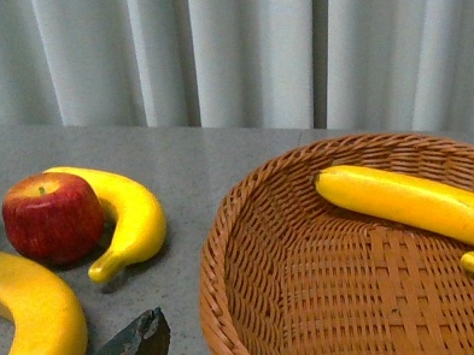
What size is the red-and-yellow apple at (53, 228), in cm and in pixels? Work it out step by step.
True size: about 7.1 cm
Edge pixels: (53, 172), (53, 264)
Size in the image = 264 - 172 = 92 px
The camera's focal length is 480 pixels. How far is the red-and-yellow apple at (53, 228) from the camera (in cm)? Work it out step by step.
Depth = focal length * true size / size in the image = 480 * 7.1 / 92 = 37.0 cm
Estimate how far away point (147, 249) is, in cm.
36.7
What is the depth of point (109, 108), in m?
0.67
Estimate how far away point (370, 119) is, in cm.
66.8
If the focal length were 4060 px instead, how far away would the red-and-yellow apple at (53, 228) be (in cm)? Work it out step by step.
Depth = focal length * true size / size in the image = 4060 * 7.1 / 92 = 313.3 cm
